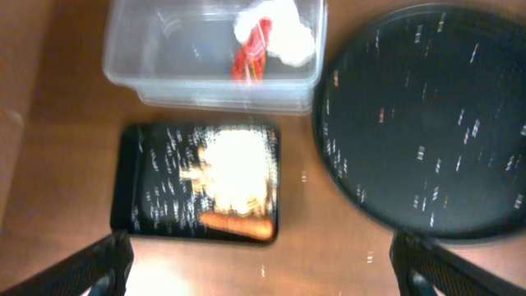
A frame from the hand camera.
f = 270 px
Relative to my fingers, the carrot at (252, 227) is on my left.
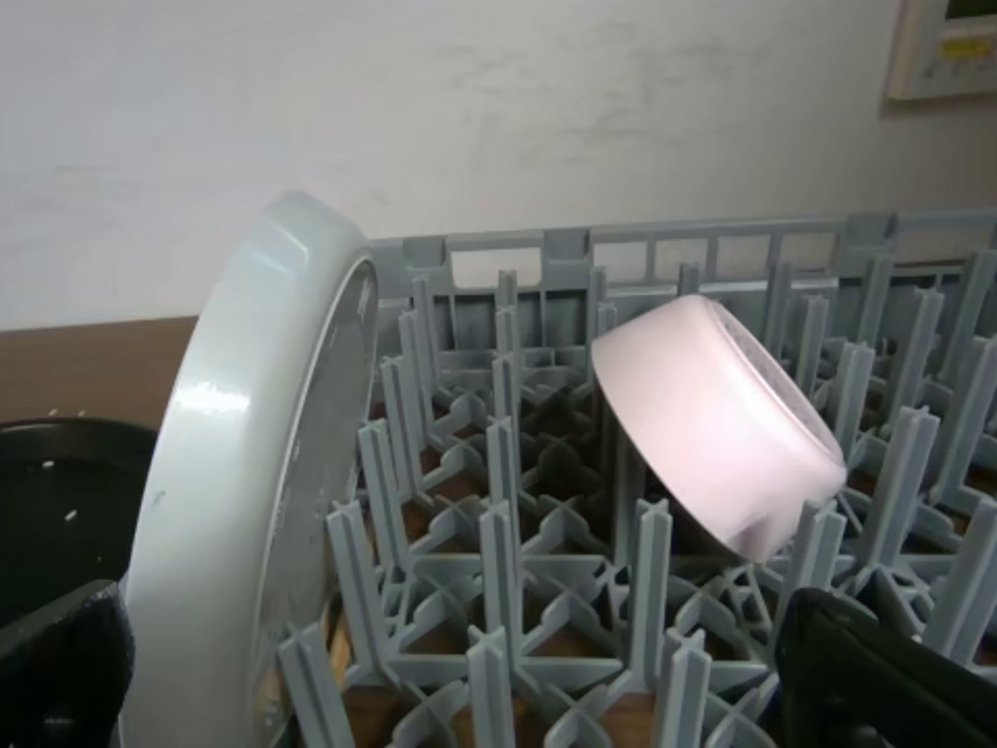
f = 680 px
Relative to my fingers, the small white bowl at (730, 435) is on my right.
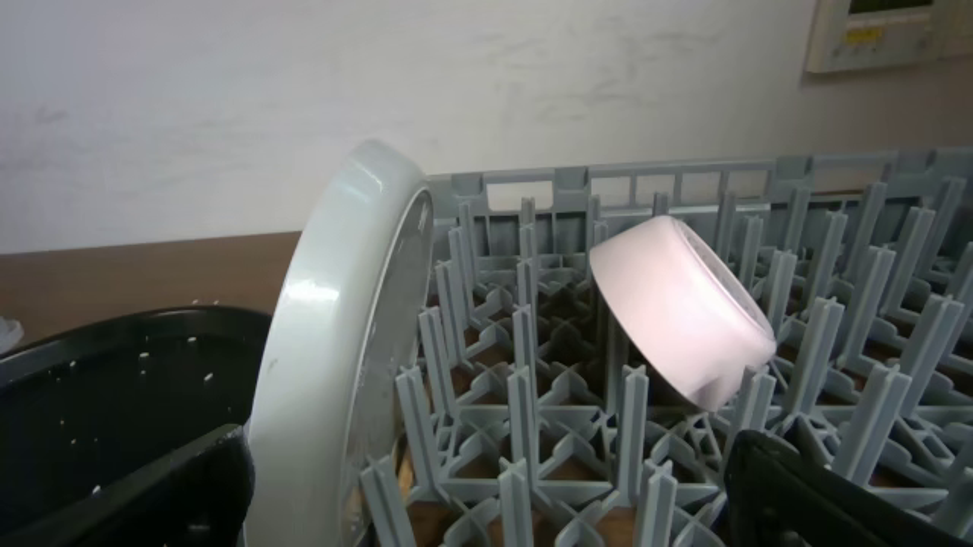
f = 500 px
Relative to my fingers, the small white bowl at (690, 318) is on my right.
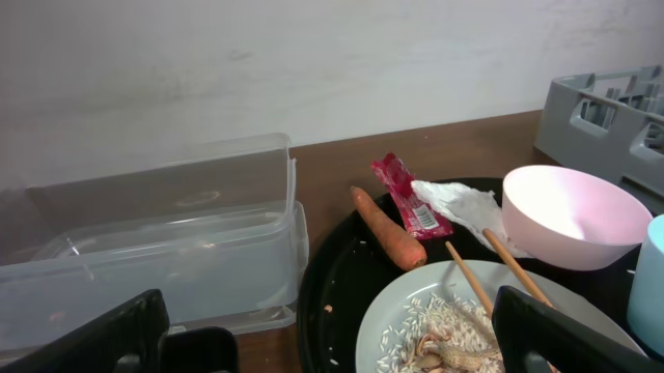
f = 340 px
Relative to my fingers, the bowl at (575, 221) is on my right.
